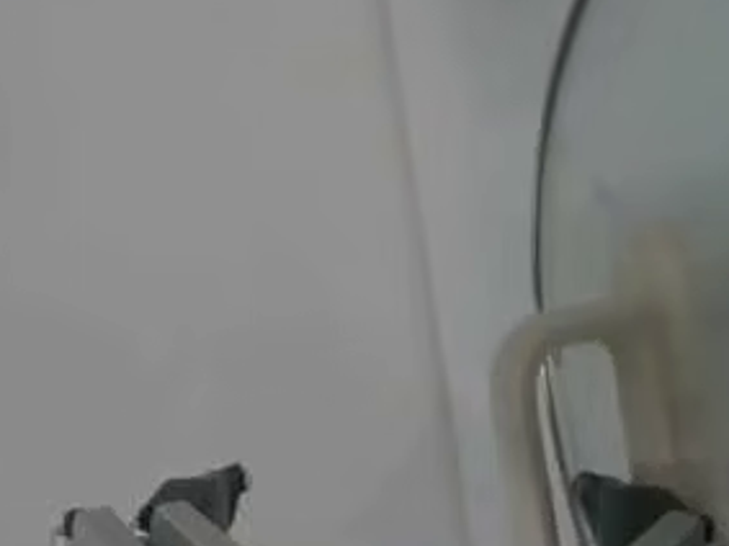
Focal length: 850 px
Is the point at [109, 135] more in the foreground than the point at [658, 197]?
a: No b: Yes
a
Is the point at [179, 163] more in the foreground than the point at [616, 86]?
a: No b: Yes
a
If I drew a straight line from the point at [179, 163] to the point at [109, 135], how long would it be?
a: 24 millimetres b: 43 millimetres c: 14 millimetres d: 78 millimetres
b
Range to the point at [276, 320]?
a: 519 millimetres b: 1061 millimetres
a
Estimate how far from the lens the point at [356, 302] is.
a: 524 millimetres b: 2099 millimetres c: 1049 millimetres d: 262 millimetres
a
Depth to the point at [271, 19], please.
a: 177 millimetres b: 875 millimetres c: 302 millimetres d: 514 millimetres
d
What distance separates the point at [271, 19] from the point at [616, 86]?
a: 522 millimetres b: 177 millimetres c: 896 millimetres d: 304 millimetres
d
